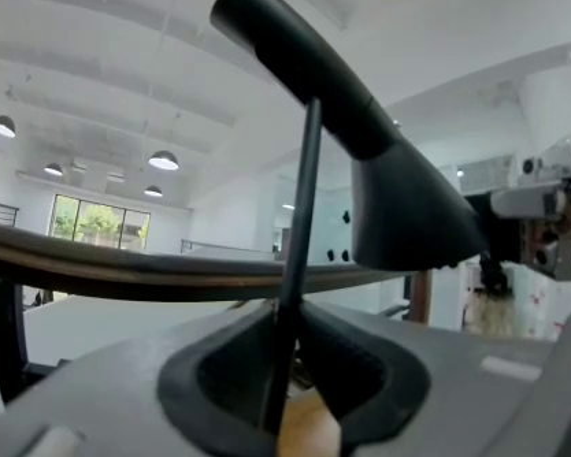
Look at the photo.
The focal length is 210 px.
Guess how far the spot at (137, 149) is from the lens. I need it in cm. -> About 451.3cm from the camera.
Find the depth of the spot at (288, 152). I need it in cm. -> Roughly 251.5cm.
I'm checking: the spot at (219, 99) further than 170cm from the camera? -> Yes
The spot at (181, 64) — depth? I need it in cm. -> 251.7cm.
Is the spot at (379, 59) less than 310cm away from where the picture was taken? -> Yes
